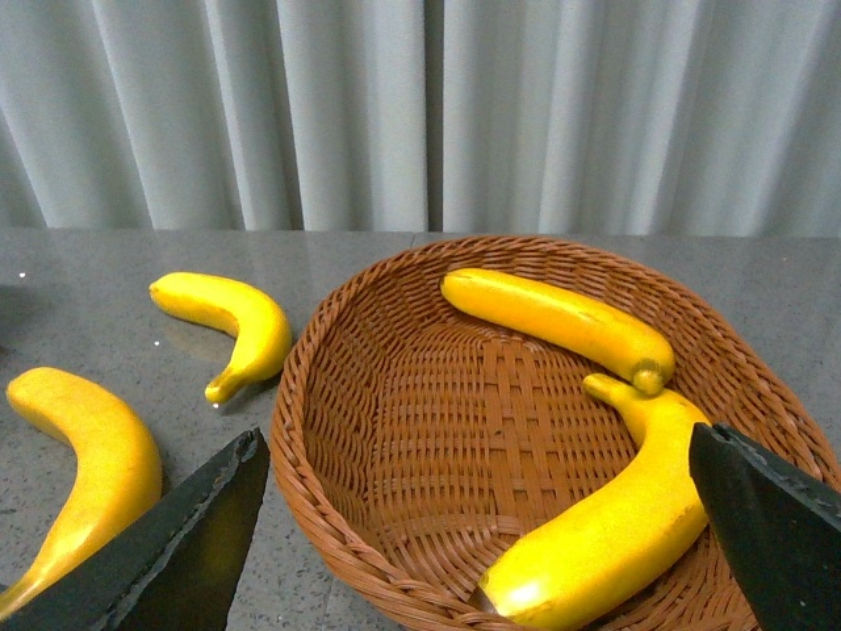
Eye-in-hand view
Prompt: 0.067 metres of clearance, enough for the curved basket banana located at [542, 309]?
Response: Yes.

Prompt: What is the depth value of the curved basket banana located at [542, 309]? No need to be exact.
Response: Roughly 37 centimetres.

